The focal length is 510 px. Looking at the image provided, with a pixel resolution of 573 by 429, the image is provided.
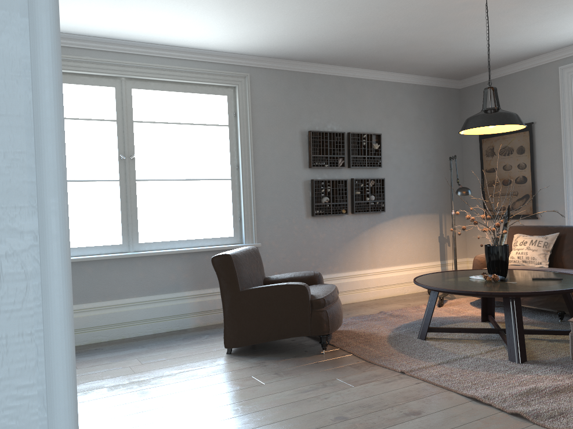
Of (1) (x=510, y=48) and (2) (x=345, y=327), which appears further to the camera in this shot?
(1) (x=510, y=48)

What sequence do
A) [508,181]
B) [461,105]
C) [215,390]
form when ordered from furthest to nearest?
[461,105] → [508,181] → [215,390]

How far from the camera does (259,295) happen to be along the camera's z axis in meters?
3.93

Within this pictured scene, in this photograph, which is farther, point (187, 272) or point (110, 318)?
point (187, 272)

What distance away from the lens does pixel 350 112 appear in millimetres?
6057

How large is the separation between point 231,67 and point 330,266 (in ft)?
8.01

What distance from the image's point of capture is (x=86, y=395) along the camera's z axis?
324cm

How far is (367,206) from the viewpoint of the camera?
240 inches

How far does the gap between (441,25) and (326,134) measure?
171 cm

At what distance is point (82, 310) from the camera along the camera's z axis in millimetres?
4569

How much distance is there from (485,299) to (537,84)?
2.89 m

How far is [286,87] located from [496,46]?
2267 millimetres

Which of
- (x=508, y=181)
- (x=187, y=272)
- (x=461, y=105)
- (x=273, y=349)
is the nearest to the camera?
(x=273, y=349)

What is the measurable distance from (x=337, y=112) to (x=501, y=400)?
12.8 ft

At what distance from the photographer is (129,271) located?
15.7 feet

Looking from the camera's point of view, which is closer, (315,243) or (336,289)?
(336,289)

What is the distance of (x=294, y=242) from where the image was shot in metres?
5.66

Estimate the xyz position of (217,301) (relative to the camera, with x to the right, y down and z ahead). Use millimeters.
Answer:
(-695, 878, 5165)

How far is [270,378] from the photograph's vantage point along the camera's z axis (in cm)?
339

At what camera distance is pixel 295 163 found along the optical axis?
18.6 feet

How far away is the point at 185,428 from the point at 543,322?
3.36m

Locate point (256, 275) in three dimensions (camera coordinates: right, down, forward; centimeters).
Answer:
(-25, 52, 438)

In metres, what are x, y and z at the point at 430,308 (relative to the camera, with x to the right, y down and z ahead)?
(1.16, 0.76, 4.13)
